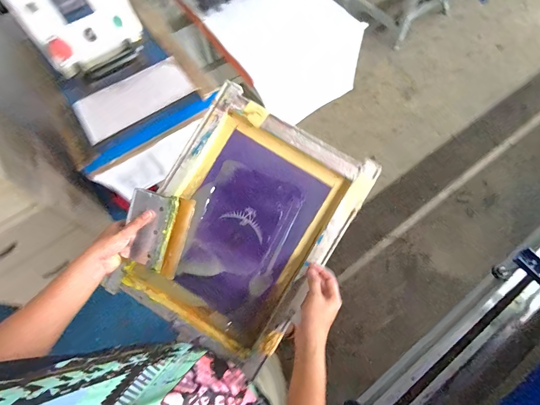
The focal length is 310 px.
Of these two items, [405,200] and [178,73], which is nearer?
[178,73]

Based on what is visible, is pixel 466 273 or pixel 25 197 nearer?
pixel 25 197

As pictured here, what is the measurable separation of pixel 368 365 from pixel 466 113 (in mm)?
1739

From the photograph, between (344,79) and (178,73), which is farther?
(344,79)

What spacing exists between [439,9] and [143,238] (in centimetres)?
251.4

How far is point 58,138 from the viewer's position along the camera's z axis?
135.6 centimetres

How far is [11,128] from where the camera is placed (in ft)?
4.294

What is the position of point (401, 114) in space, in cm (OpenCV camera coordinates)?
(79.1, -52.7, 182.1)

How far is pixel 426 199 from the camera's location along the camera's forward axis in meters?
1.611

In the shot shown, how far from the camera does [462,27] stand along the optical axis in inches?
79.18

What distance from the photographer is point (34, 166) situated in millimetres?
1368

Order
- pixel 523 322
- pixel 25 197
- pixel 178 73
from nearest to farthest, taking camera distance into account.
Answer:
pixel 523 322 < pixel 178 73 < pixel 25 197

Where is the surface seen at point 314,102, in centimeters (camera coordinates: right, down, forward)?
(17.2, -38.4, 117.2)

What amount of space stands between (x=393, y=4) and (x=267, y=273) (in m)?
2.249

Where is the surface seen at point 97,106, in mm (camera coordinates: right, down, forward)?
(-461, -255, 822)

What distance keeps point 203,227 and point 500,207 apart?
61.92 inches

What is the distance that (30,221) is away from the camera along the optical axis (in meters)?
1.137

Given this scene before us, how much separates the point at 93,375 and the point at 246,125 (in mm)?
506

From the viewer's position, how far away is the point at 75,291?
50.9cm

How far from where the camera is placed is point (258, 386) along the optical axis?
60.0 centimetres

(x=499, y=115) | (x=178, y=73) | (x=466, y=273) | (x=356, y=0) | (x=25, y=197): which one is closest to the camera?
(x=178, y=73)

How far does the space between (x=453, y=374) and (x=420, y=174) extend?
1297 millimetres

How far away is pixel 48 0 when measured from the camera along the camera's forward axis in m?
0.618
